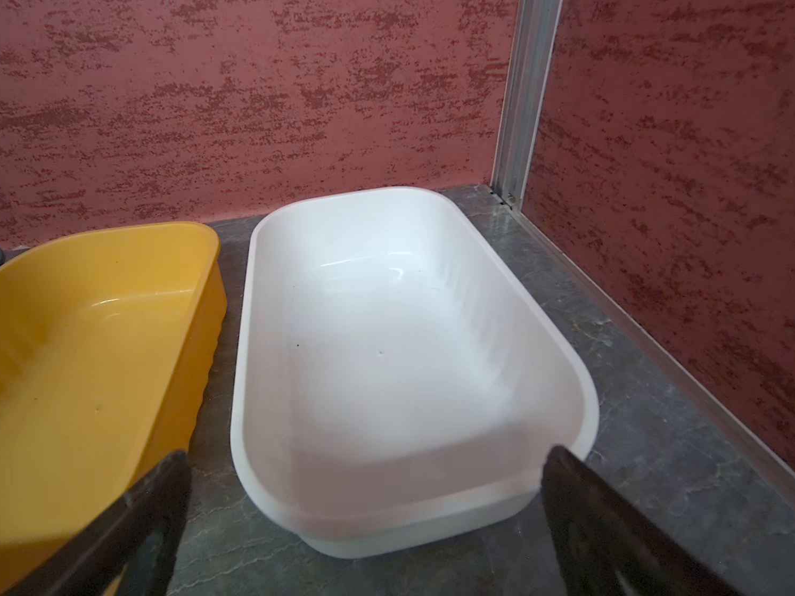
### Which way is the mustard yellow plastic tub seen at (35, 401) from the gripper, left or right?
left

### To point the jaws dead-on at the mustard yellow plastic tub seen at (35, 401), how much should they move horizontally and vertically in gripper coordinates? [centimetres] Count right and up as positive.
(-21.6, -9.6)

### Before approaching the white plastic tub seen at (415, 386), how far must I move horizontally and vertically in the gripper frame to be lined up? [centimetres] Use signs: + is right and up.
(3.8, -8.4)

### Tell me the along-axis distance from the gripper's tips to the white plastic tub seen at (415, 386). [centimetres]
11.5

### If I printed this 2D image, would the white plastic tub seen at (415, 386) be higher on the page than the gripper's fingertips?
yes

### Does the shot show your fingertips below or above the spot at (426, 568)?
above

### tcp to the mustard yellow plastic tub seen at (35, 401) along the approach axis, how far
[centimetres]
11.7

